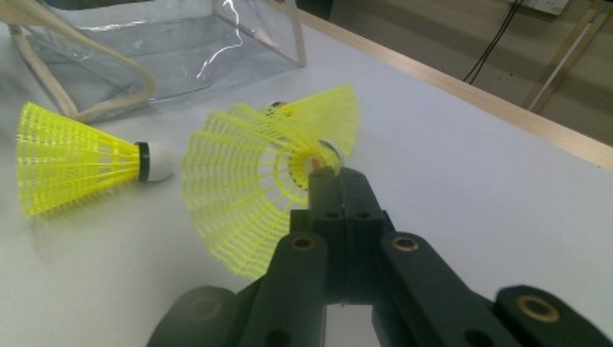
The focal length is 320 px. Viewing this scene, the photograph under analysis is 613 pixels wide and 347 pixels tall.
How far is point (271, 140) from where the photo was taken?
0.172 m

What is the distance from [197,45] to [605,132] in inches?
56.43

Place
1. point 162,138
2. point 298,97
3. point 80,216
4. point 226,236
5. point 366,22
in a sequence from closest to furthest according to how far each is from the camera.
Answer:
1. point 226,236
2. point 80,216
3. point 162,138
4. point 298,97
5. point 366,22

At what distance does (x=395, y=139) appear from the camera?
0.291 meters

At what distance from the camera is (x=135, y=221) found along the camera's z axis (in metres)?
0.195

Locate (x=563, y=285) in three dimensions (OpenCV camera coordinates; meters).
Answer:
(0.161, 0.071, 0.196)

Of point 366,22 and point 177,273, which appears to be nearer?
point 177,273

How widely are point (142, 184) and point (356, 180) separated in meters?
0.171

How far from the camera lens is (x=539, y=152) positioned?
0.301 m

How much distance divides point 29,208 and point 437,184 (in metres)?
0.270

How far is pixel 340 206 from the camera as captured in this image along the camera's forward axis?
8.8 cm

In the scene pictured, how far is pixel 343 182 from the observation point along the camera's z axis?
105mm

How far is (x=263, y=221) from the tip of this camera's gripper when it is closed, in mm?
70

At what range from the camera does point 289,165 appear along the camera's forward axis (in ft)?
0.576

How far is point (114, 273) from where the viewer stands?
170 millimetres

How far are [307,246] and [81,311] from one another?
0.147 metres

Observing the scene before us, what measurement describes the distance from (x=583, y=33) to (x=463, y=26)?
39.2 centimetres

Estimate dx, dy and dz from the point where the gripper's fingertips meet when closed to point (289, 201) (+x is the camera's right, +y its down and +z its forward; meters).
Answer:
(-0.018, 0.010, 0.065)

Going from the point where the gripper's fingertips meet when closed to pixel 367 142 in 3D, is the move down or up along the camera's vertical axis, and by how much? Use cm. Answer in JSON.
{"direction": "up", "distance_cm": 3.4}

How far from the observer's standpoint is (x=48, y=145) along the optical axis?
0.166 meters

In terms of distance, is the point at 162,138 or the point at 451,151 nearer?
the point at 162,138

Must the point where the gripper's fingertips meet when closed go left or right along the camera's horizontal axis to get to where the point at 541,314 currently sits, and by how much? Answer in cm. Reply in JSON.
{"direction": "right", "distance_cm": 3.1}

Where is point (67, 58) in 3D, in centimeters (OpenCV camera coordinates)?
(-24.6, -11.8, 32.0)

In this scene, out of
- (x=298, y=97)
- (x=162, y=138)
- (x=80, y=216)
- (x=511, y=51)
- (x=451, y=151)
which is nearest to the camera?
(x=80, y=216)

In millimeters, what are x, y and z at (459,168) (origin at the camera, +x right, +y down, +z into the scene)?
(132, -4, 270)

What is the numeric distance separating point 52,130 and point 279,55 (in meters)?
0.271

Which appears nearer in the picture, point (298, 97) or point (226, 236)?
point (226, 236)
